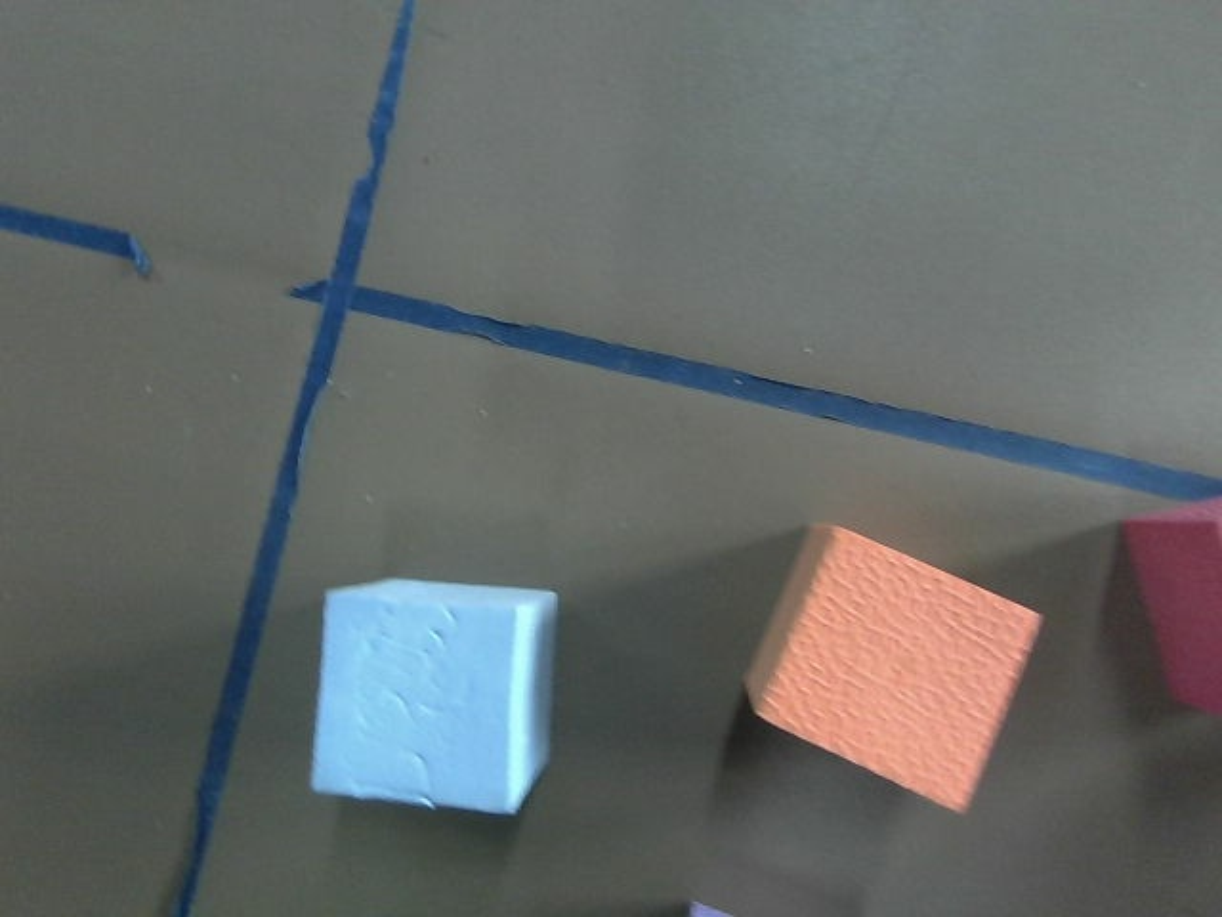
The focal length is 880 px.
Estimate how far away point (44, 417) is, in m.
0.345
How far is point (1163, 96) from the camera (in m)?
0.308
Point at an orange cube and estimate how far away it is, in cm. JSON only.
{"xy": [888, 660], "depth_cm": 24.6}
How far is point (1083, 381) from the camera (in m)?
0.304
